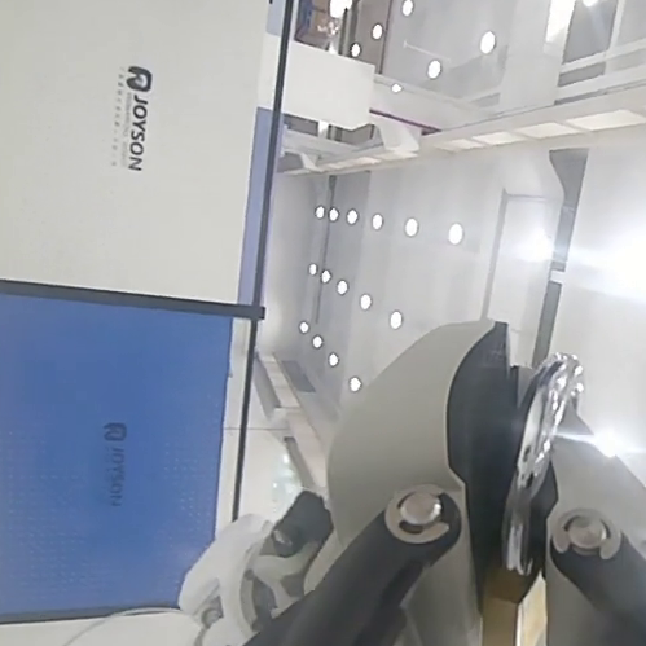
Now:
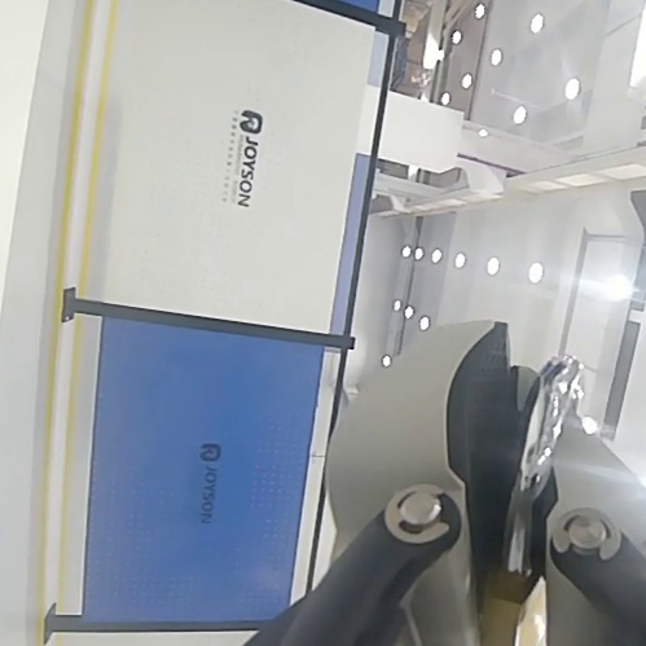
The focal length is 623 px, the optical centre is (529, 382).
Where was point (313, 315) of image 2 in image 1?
[219, 284]
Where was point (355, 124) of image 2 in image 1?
[255, 79]
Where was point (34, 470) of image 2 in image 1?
out of view
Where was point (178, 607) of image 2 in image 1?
[93, 593]
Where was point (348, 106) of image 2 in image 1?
[247, 61]
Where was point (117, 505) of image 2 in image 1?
[18, 491]
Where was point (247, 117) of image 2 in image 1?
[135, 73]
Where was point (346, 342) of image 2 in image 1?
[256, 312]
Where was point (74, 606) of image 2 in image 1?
out of view
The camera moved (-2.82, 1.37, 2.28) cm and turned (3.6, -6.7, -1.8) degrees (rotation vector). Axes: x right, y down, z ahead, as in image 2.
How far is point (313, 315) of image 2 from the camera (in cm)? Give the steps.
In image 1: (219, 284)
Lens distortion: small
With the camera's turn undone = (219, 284) rotated by (-3.6, 6.7, 1.8) degrees = (310, 320)
Disparity in y = 320 − 315 = 5 px, too small to triangulate
Depth by eye ≈ 289.6 cm
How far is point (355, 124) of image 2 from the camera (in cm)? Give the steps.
In image 1: (255, 79)
Lens distortion: too large to triangulate
Depth by eye ≈ 275.8 cm
